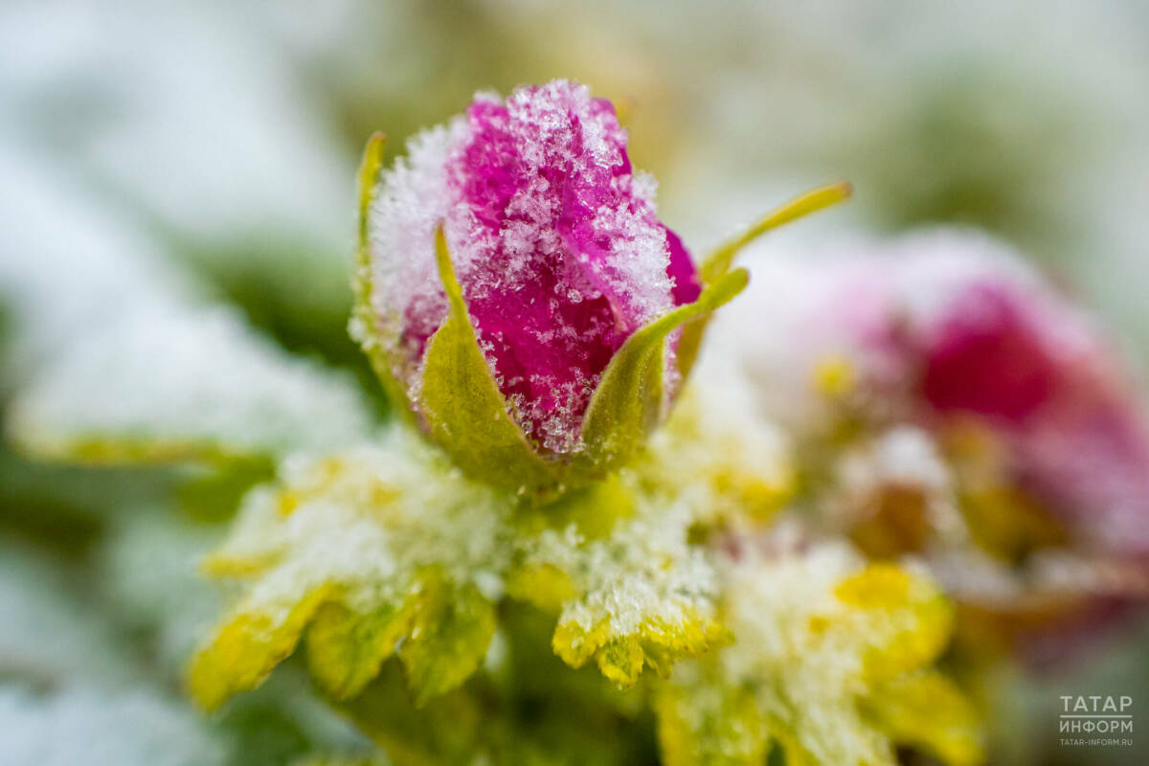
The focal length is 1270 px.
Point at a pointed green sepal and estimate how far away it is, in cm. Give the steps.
Pixel: (473, 399)
Edges: (437, 232), (510, 489)
Size in the image = sqrt((510 - 437)^2 + (489 - 232)^2) = 267 px
True size ≈ 1.6 cm
Distance = focal length * true size / size in the image = 1270 * 1.6 / 267 = 7.6 cm
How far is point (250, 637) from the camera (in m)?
0.080
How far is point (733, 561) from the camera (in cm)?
9.7
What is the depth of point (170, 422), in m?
0.108
